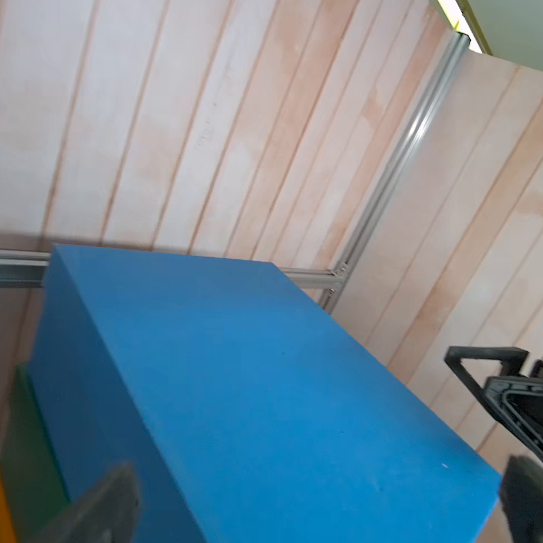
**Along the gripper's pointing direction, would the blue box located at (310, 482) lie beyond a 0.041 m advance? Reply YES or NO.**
YES.

